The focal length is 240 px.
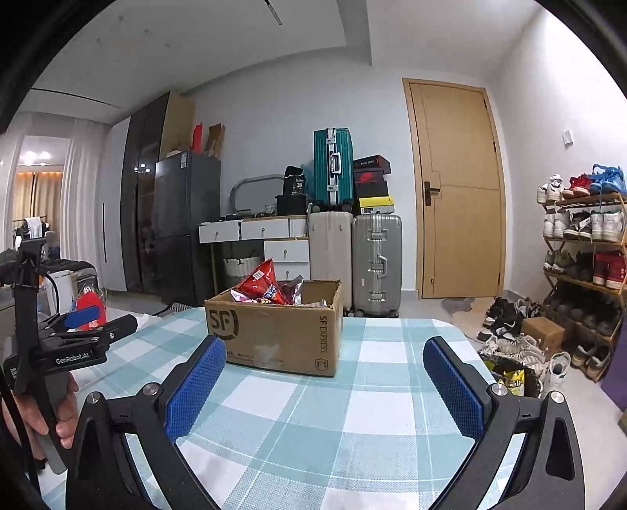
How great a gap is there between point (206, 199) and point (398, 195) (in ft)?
6.80

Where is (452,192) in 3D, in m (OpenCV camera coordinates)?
(1.308, -0.809, 2.122)

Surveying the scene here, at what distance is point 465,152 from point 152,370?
2.88m

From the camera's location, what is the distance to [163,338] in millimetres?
448

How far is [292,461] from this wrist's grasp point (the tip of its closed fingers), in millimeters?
171

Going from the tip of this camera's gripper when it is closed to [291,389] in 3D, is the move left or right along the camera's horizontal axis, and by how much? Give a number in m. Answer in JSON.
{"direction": "left", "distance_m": 0.049}

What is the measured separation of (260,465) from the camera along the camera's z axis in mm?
179

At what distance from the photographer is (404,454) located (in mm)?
188

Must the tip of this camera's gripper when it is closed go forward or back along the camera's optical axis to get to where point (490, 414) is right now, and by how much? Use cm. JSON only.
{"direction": "back", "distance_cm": 7.4}

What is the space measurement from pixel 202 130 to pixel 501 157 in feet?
12.34

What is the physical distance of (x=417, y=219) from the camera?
2.23 meters

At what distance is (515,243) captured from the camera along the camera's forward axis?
203.3 centimetres

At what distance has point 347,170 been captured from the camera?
180.9 centimetres

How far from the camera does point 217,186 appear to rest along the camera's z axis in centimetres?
257.1

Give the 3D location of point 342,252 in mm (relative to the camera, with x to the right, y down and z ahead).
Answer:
(139, -146, 1837)

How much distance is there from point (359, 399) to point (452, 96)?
10.074ft

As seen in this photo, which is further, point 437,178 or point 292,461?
point 437,178

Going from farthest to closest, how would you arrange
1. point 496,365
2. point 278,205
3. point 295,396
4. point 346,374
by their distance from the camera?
point 278,205
point 496,365
point 346,374
point 295,396

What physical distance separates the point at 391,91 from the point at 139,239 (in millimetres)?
3566

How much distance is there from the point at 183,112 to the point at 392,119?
2.74 meters

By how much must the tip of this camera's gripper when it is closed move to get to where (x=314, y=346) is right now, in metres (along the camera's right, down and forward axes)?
(-0.016, 0.073, 0.214)

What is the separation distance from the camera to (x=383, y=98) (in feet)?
6.81

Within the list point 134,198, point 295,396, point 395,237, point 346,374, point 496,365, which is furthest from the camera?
point 134,198

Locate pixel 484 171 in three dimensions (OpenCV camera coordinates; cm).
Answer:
(173.0, -108.1, 201.0)

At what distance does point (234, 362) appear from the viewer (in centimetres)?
37.6

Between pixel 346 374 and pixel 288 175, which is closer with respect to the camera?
pixel 346 374

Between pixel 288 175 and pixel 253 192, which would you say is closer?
pixel 288 175
